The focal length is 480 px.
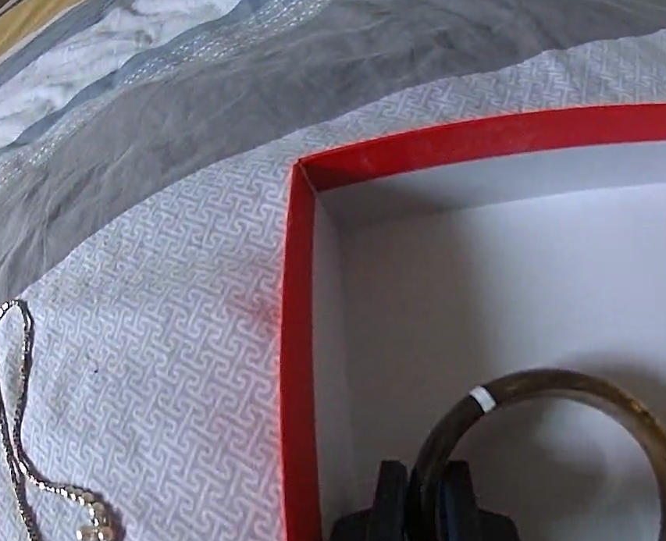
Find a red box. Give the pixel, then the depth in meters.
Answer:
(294, 324), 0.119 meters

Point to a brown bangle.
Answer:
(661, 449)

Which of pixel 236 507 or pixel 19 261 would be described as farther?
pixel 19 261

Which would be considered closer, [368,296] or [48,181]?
[368,296]

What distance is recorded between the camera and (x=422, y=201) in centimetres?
15.8

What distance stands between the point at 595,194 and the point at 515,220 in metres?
0.032

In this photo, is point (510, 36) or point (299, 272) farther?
point (510, 36)

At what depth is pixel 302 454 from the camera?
0.102m

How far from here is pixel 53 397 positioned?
0.172 m

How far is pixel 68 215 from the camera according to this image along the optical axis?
24.6 centimetres

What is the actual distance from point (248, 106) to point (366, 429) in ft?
0.613

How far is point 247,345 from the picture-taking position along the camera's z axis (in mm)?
156

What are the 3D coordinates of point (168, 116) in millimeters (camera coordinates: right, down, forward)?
(-103, -96, 273)

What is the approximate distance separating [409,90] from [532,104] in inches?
2.24

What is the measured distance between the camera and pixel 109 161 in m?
0.266

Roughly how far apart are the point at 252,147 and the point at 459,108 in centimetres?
9.5

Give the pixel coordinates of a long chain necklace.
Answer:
(33,473)

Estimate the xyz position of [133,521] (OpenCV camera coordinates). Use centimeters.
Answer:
(-6.9, 7.7, 13.2)

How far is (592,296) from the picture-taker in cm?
13.2

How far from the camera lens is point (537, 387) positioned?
112 millimetres
